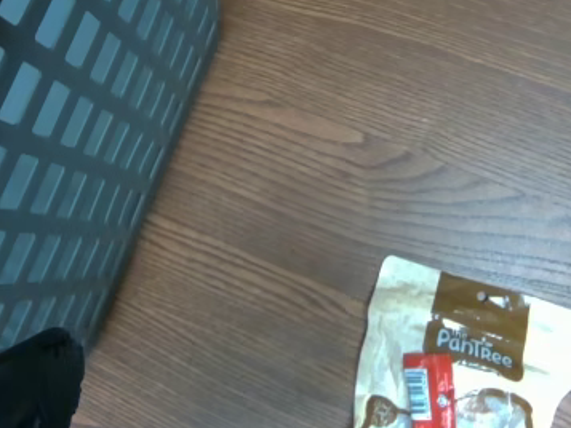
How close are the fingertips to the grey lattice basket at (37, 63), distance-wise?

The straight-line distance between the gripper tips and the grey lattice basket is 7.6 in.

How close are the fingertips to the snack bag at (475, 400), distance-wise?

The straight-line distance between the gripper tips and the snack bag is 11.6 in.

